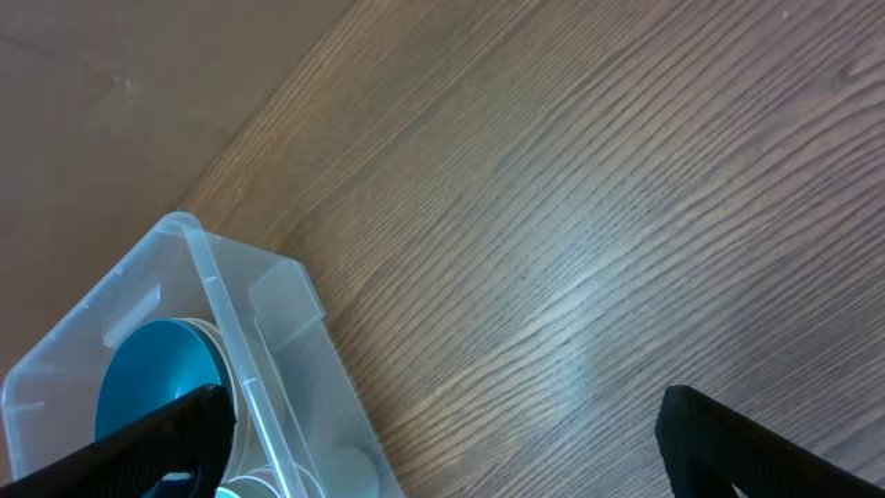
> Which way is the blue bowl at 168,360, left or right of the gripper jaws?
left
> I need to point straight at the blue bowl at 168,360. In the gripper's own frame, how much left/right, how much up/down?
26.5 centimetres left and 20.9 centimetres down
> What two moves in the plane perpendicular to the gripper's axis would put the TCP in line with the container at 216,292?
15.8 centimetres left and 8.9 centimetres down
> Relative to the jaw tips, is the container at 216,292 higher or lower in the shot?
higher
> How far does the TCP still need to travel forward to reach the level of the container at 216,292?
20.1 centimetres
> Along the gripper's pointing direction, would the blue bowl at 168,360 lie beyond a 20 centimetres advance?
yes
